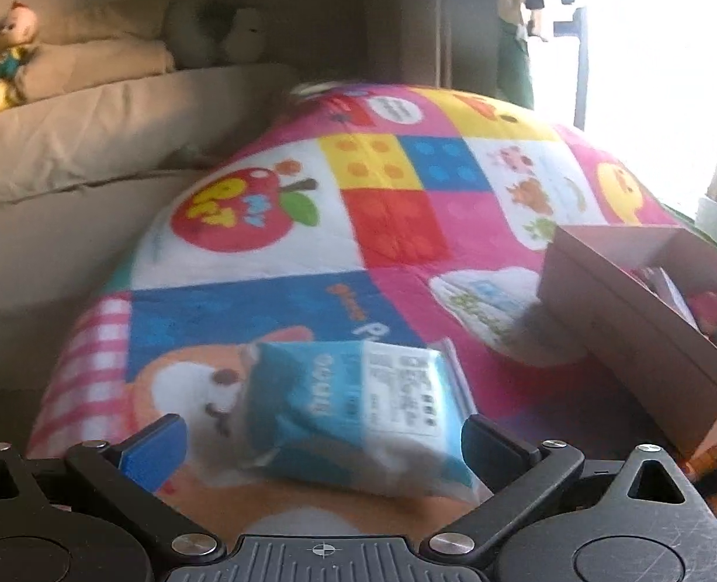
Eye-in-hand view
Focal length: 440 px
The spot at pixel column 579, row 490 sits 7.9 cm from the camera.
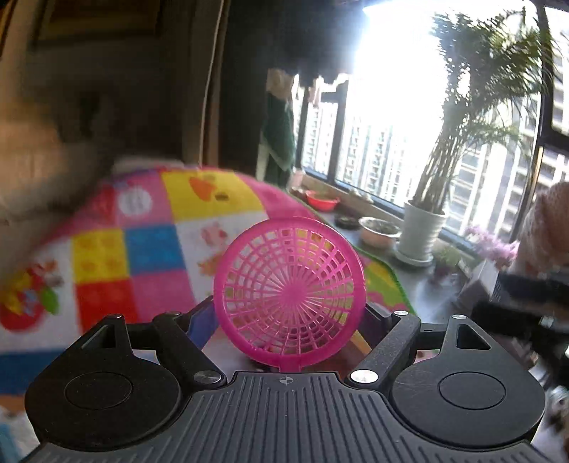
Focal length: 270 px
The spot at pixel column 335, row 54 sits 148.6 cm from the camera.
